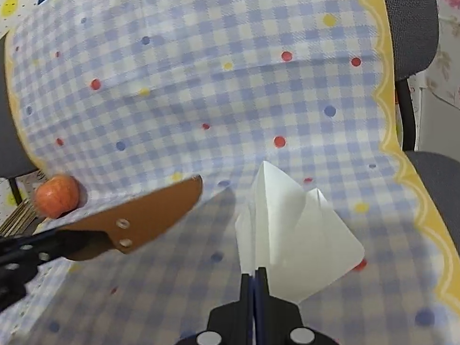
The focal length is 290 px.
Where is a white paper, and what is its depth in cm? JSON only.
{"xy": [289, 230], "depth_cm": 13.9}
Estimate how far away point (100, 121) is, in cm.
35.6
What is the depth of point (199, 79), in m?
0.33
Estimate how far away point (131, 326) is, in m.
0.21
